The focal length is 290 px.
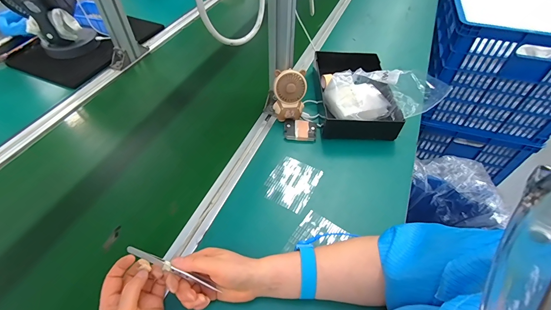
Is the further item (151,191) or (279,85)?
(151,191)

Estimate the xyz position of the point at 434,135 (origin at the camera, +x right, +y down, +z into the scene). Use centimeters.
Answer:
(65.6, -7.9, 119.2)

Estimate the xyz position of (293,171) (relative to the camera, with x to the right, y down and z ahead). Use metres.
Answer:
(0.034, 0.031, 0.560)

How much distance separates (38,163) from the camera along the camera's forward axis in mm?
610

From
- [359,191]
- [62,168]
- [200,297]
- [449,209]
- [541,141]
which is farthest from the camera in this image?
[541,141]

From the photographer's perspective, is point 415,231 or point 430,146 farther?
point 430,146

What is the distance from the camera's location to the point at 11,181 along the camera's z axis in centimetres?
57.1

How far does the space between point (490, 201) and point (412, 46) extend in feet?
1.64

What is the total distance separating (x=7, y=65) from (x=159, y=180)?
20.45 inches

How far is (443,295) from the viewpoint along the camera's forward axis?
27.2cm

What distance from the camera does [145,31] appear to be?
912mm

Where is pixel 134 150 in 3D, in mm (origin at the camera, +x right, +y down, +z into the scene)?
(-332, -10, 681)

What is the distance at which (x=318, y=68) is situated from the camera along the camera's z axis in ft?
2.34

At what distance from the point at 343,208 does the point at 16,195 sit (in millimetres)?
627

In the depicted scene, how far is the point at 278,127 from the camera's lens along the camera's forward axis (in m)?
0.63

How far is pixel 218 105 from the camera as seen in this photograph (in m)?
0.74

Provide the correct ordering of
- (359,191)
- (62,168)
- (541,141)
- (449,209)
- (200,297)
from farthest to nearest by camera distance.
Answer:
(541,141), (449,209), (62,168), (359,191), (200,297)

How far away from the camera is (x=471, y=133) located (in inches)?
43.07

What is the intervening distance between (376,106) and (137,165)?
558 mm

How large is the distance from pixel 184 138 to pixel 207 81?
0.15 meters

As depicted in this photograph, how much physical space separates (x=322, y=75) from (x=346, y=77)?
0.326ft

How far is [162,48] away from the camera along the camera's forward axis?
0.82 metres

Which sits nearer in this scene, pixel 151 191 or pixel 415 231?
pixel 415 231
